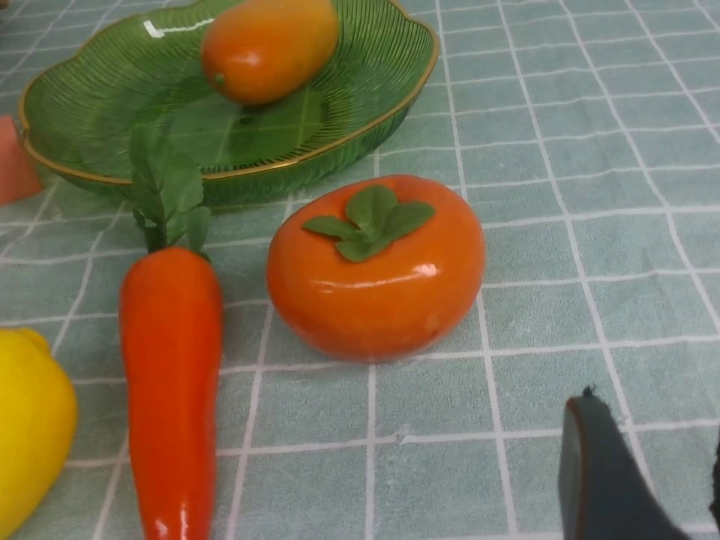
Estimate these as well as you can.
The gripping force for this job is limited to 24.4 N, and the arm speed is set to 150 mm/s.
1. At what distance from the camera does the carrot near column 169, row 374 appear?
9.8 in
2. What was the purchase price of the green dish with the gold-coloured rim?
The photo cannot show its price.
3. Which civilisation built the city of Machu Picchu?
Machu Picchu was built by the Inca civilisation.
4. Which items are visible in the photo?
A persimmon-like item, a carrot-like item, a yellow item partly in view, a green dish holding an orange item, a checked cloth, a partly visible reddish item and dark gripper parts.
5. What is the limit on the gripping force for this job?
The gripping force is limited to 24.4 N.
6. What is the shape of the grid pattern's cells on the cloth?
Roughly square.
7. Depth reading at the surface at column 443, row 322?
10.1 in
